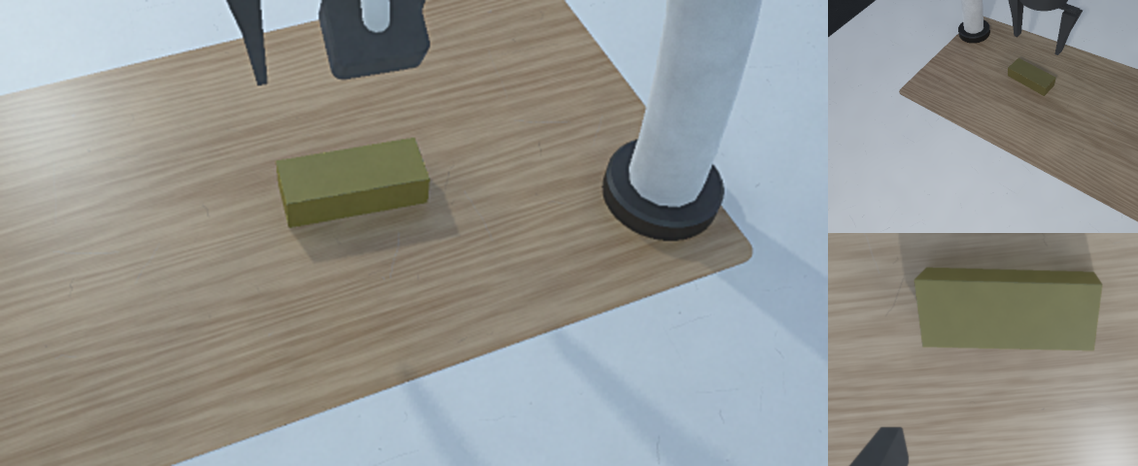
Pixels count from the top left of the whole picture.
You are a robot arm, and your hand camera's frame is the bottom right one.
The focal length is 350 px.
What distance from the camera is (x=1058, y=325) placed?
20.8 cm

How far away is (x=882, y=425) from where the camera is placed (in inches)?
11.59

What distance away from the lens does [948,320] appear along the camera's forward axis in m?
0.215

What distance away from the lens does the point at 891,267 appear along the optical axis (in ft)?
0.769

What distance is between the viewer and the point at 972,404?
0.276 metres

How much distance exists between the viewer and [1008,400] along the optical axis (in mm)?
271

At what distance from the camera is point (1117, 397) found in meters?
0.260
